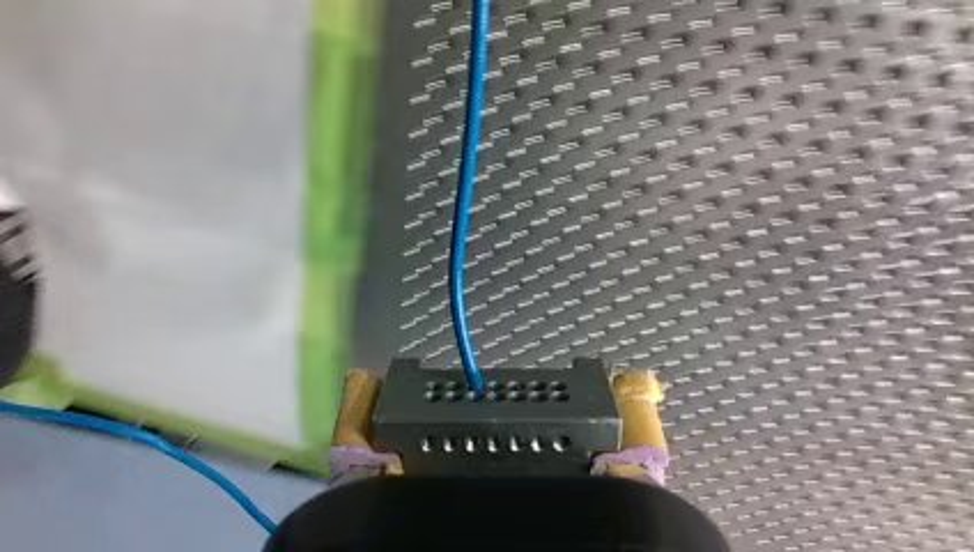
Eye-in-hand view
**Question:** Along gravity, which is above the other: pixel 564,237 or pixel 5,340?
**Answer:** pixel 5,340

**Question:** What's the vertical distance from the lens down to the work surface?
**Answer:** 14.3 inches

